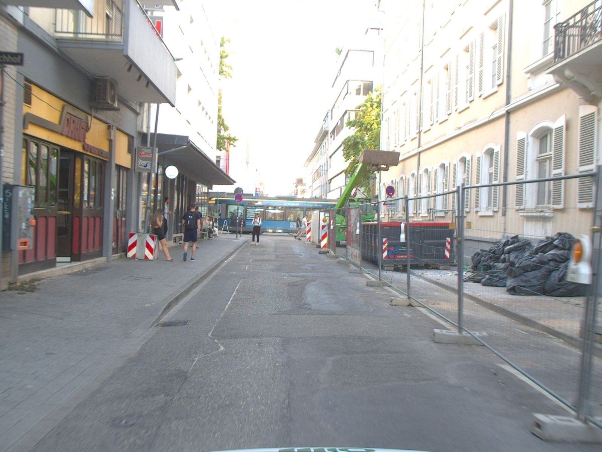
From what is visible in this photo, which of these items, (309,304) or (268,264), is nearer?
(309,304)

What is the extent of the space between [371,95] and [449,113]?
123 feet

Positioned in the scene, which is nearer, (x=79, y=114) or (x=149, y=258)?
(x=79, y=114)

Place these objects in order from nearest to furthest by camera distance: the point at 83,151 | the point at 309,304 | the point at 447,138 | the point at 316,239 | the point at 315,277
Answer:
the point at 309,304 → the point at 83,151 → the point at 315,277 → the point at 447,138 → the point at 316,239

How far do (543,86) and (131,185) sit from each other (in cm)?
1238

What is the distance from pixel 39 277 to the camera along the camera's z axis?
11.7m

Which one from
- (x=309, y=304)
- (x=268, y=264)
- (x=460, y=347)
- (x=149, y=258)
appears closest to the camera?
(x=460, y=347)

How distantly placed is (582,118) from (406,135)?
1963cm

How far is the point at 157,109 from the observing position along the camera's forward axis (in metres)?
21.2

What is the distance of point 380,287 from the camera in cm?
1442

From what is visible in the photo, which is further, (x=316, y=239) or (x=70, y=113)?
(x=316, y=239)

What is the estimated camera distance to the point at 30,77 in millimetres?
10976

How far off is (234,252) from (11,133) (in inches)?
655

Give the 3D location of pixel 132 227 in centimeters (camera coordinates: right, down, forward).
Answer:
(-530, 3, 1902)

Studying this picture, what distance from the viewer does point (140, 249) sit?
18.5 meters

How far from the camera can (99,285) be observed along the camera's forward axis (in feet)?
38.9

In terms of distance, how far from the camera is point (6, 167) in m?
10.2

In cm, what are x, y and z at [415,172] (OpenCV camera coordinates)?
(600, -269, 3202)

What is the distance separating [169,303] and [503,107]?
43.0 feet

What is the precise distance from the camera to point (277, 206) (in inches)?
2238

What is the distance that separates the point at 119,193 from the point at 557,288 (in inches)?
480

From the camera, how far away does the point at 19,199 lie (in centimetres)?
994

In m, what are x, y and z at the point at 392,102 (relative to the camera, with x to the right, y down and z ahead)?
(5.67, -7.31, 37.78)
